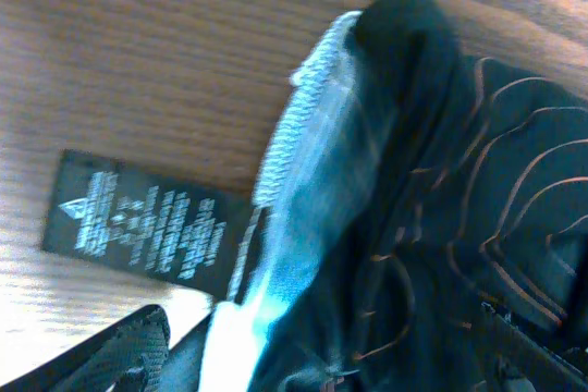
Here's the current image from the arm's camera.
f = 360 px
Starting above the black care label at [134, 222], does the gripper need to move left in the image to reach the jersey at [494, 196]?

no

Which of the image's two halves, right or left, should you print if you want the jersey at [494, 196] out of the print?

left

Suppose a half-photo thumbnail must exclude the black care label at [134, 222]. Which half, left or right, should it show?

right

